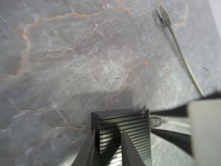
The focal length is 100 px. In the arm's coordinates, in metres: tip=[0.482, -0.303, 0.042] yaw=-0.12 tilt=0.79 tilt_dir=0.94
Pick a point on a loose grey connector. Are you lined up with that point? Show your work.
Loose grey connector: at (163, 17)
Going straight down, the gripper lands at: (105, 138)
Gap right in the picture ~ 0.137 m
Gap up in the picture ~ 0.195 m
Picture right, in the arm's axes = (cos(yaw), sin(yaw)) = (cos(-0.12), sin(-0.12)) = (0.993, -0.120)
Picture up, in the arm's axes = (-sin(yaw), cos(yaw)) = (0.120, 0.993)
Move = gap right * picture right + gap up * picture up = 0.137 * (0.993, -0.120) + 0.195 * (0.120, 0.993) = (0.159, 0.177) m
Target = tip + move = (0.482, -0.303) + (0.159, 0.177) = (0.641, -0.126) m
Length of the move = sqrt(0.159**2 + 0.177**2) = 0.238 m
Lined up (within 0.02 m)? 0.238 >= 0.02, so no
